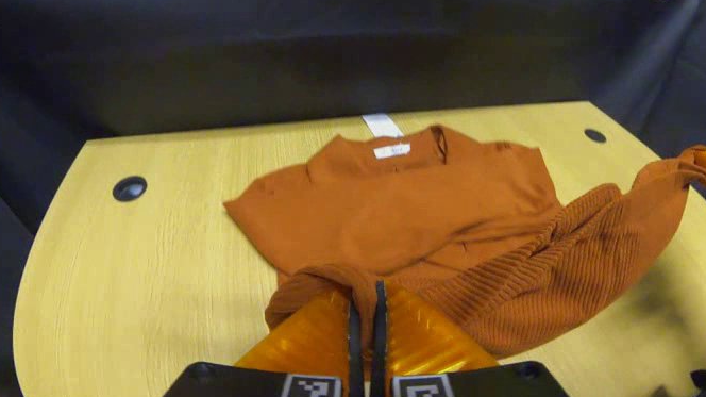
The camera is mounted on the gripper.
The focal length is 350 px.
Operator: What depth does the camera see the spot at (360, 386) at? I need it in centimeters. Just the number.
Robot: 8.0
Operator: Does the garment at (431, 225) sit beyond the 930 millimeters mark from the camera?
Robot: No.
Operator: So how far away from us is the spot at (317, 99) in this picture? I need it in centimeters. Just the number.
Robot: 50.5
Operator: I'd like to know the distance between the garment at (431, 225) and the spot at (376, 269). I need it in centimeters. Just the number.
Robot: 9.0
